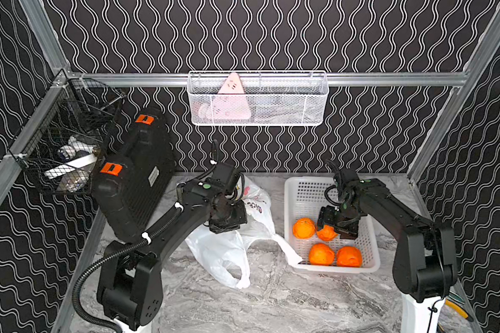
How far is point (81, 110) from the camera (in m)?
0.994
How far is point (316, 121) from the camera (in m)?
0.929
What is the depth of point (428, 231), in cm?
59.3
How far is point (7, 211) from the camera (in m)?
0.730
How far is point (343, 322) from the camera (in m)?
0.878
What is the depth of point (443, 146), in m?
1.098
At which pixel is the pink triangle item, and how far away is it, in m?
(231, 103), 0.880 m
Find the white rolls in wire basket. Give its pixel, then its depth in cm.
(77, 158), 76.4 cm
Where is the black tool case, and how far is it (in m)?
(129, 187), 0.898 m
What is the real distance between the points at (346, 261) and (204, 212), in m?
0.504
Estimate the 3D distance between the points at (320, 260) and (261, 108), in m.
0.492
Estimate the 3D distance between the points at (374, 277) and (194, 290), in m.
0.543
